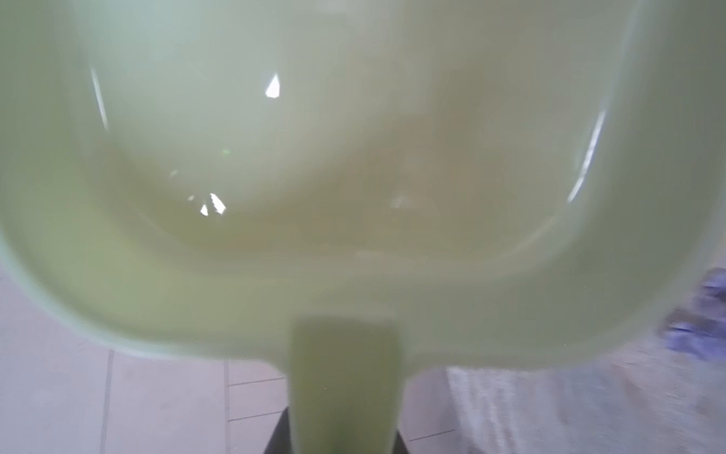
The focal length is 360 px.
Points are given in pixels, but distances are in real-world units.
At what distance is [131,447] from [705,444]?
20.54 inches

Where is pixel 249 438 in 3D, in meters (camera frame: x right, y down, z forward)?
(-0.139, 0.238, 0.433)

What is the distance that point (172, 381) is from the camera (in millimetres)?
410

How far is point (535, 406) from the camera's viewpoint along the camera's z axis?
1.390 ft

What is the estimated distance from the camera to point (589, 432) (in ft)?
1.239

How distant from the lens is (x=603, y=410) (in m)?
0.368

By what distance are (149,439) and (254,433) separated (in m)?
0.117

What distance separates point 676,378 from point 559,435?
0.128 m

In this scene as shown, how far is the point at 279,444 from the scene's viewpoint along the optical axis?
74 millimetres

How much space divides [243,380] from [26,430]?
0.219 meters

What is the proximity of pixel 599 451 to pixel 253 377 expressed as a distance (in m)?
0.374

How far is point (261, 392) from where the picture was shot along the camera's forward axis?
0.455 meters

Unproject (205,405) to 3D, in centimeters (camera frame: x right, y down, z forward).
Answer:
(-19.0, 19.8, 41.9)

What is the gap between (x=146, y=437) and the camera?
383 millimetres

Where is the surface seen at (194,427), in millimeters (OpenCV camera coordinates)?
(-197, 217, 408)

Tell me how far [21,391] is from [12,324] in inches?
2.61

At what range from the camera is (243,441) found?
42.8cm

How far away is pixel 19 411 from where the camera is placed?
0.339 metres
